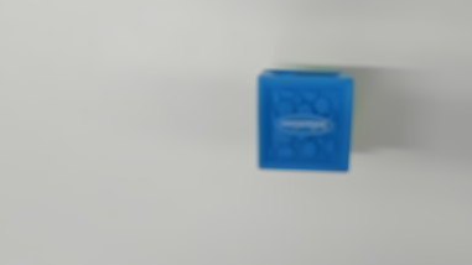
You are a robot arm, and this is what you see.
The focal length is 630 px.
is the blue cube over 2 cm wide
yes
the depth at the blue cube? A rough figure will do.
35 cm
